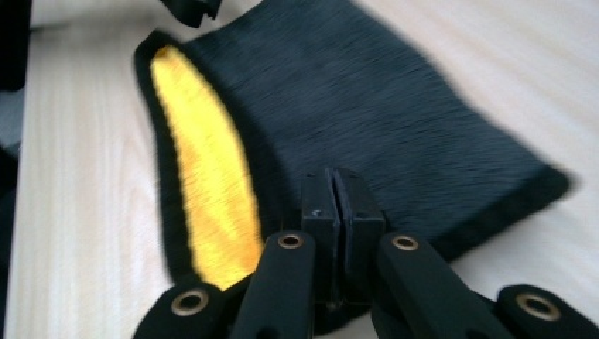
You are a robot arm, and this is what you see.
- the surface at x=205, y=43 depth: 22 centimetres
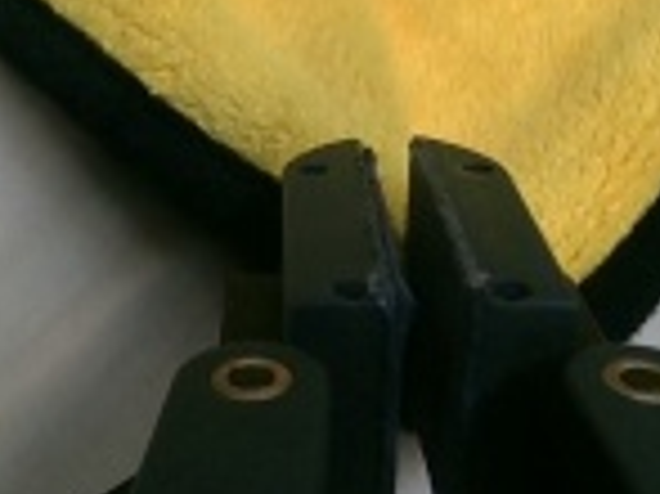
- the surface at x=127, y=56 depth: 13 centimetres
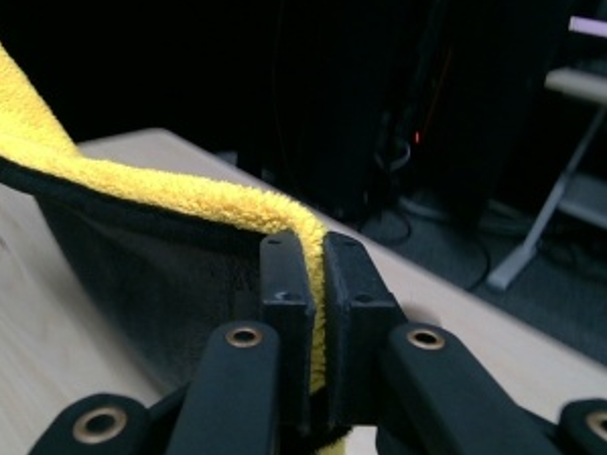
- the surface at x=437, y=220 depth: 204 centimetres
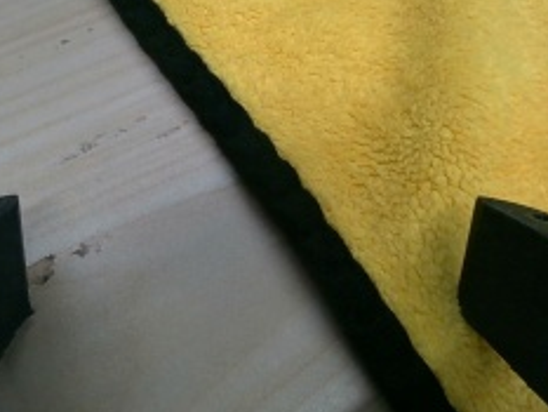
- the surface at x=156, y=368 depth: 9 centimetres
